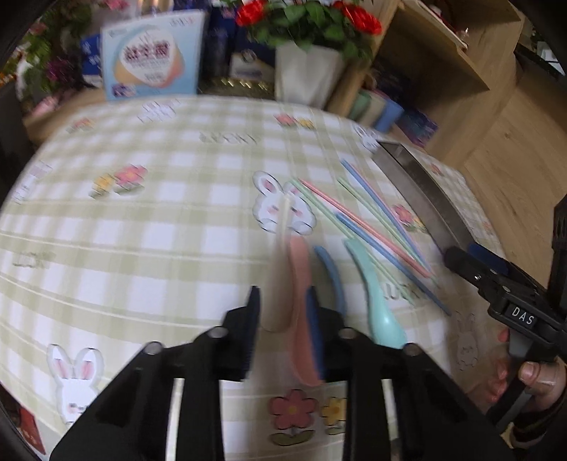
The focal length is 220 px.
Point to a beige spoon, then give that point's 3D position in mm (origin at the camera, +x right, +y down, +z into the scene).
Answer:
(279,287), at (-2, 49, 202)

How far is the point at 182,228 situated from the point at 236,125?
22.7 cm

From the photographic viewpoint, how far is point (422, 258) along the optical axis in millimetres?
275

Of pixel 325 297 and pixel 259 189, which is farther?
pixel 259 189

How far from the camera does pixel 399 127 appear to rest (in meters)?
0.683

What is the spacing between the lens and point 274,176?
28.6 centimetres

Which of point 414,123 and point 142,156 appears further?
point 414,123

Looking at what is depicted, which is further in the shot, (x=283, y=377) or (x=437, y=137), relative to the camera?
(x=437, y=137)

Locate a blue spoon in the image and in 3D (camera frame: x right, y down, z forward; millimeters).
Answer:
(331,273), at (52, 39, 222)

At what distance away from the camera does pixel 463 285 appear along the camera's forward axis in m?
0.271

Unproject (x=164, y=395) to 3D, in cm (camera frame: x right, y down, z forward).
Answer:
(-3.9, 5.3, 5.0)

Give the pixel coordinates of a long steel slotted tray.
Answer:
(425, 191)

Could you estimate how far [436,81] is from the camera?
19.87 inches

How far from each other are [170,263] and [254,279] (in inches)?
3.23

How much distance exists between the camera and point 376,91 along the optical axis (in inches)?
21.03

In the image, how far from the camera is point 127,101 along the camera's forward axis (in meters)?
0.338

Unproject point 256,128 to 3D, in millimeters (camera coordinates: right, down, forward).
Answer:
(-44, -188, 348)

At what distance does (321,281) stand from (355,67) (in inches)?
18.03

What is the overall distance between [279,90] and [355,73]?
18.8 centimetres

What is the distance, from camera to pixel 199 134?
304mm

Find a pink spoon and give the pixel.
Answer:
(301, 319)

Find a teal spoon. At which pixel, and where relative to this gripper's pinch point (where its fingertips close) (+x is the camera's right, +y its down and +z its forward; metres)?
(375, 301), offset (0.098, 0.034, 0.075)
